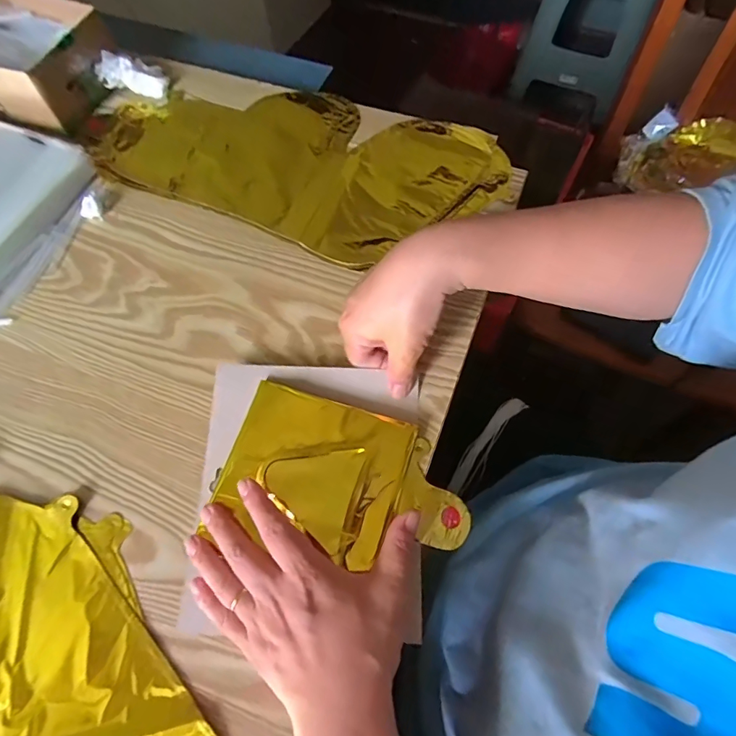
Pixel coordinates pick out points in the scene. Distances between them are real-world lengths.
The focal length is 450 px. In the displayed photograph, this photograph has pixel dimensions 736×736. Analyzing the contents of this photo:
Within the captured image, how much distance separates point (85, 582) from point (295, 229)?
1.107 feet

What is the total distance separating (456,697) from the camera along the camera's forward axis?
0.328 metres

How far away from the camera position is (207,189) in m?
0.474

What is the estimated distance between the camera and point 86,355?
1.304ft

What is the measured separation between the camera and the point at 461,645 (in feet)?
1.149

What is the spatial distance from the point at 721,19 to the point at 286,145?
1.568m

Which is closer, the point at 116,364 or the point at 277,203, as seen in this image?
the point at 116,364

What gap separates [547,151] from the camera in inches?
33.37

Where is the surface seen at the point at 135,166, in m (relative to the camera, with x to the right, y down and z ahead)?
(-0.253, -0.219, 0.491)

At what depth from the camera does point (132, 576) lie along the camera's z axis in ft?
1.049

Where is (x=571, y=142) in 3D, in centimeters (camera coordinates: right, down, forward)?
(38.2, -42.3, 84.6)

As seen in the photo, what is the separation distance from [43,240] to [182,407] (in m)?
0.241

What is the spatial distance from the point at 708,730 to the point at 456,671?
21.1 cm

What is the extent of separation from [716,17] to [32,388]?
1887 millimetres

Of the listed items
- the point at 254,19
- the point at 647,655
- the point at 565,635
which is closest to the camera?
the point at 647,655

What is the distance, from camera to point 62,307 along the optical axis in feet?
1.379

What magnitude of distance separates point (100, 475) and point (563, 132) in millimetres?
931

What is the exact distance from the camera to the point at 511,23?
6.484ft

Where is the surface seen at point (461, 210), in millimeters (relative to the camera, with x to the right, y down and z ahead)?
(94, -159, 455)

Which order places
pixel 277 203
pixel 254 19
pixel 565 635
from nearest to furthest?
pixel 565 635 → pixel 277 203 → pixel 254 19

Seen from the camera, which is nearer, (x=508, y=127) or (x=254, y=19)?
(x=508, y=127)

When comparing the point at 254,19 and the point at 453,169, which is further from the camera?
the point at 254,19

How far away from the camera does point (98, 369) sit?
0.391 meters
